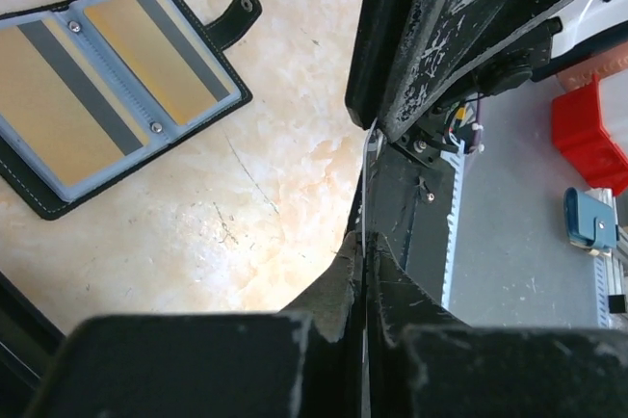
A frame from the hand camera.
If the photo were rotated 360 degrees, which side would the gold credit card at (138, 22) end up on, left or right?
left
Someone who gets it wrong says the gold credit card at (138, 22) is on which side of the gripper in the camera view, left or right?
right
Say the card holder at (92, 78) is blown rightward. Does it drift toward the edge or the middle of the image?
the middle
